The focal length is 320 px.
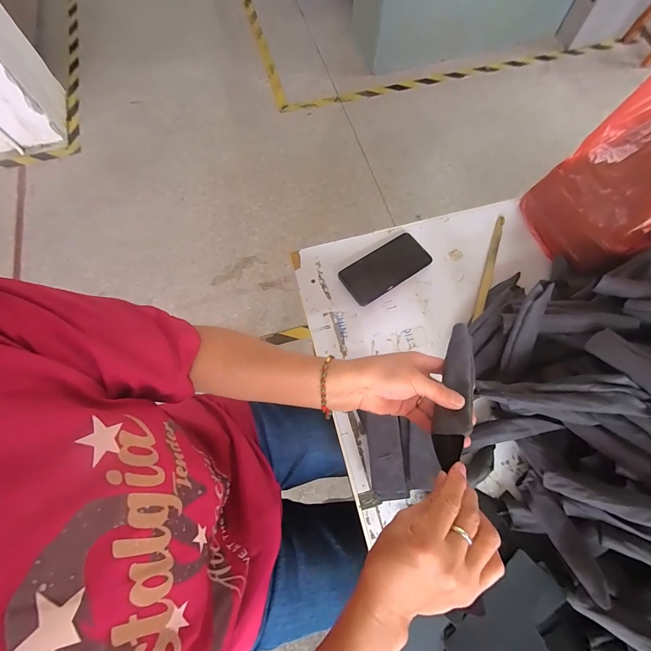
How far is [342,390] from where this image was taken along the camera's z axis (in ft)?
1.112

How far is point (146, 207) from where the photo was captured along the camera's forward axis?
1657mm

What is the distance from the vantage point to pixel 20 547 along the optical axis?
0.173 m

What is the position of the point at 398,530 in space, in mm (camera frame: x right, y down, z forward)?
(64, 179, 276)

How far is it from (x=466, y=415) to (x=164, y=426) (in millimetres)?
304

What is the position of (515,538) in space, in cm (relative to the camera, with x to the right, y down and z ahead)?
(25.6, 28.7, 42.6)

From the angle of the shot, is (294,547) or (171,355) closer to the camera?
(171,355)

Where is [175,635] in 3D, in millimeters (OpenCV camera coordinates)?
(-108, 223, 228)

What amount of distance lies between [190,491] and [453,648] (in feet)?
1.254

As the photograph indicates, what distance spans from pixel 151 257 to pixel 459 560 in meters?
1.632

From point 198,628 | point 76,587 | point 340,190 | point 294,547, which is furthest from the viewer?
point 340,190

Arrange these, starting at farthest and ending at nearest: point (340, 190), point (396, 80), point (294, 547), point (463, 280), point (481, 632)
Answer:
point (396, 80) → point (340, 190) → point (463, 280) → point (294, 547) → point (481, 632)

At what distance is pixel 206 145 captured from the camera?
1802 mm

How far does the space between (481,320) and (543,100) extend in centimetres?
208.5

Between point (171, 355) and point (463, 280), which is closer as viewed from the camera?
point (171, 355)

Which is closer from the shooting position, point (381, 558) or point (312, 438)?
point (381, 558)

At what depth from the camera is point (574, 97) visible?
1803 millimetres

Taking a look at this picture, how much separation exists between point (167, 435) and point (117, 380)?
6.6 centimetres

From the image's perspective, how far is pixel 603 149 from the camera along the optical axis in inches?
18.63

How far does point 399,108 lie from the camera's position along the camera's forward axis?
1846mm

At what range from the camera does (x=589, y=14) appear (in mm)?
1839

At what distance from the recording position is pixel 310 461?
53.4 centimetres

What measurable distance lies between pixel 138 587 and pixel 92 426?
0.115m
